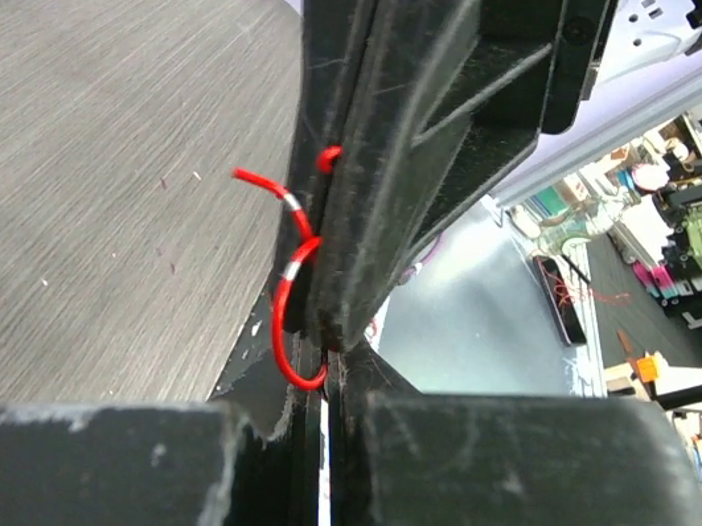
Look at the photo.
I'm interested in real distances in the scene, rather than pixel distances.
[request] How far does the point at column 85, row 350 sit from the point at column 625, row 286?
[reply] Around 418.1 cm.
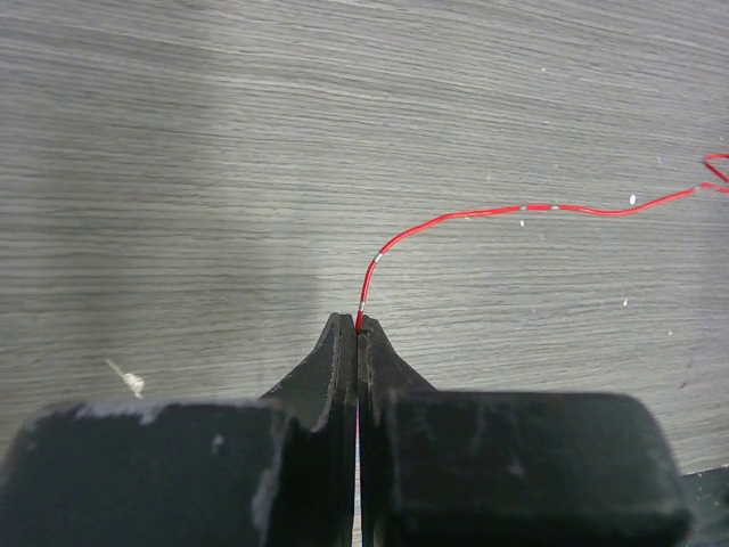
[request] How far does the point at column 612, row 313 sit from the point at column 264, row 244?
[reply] Around 20.9 cm.
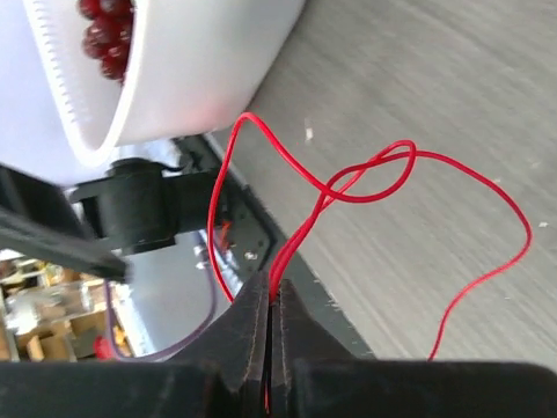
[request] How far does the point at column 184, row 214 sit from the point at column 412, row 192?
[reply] Around 23.9 cm.
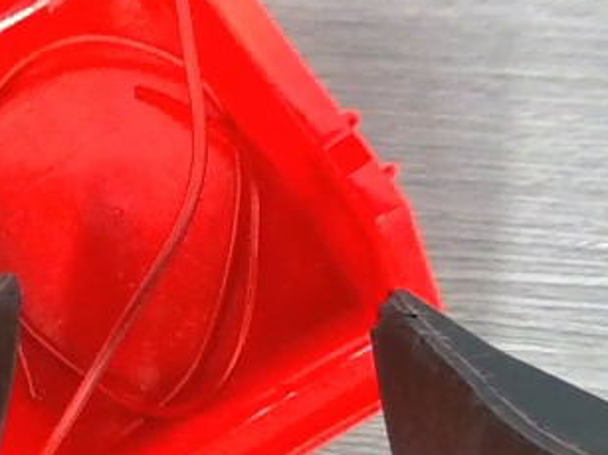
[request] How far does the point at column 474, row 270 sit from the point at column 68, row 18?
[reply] Around 15.1 cm.
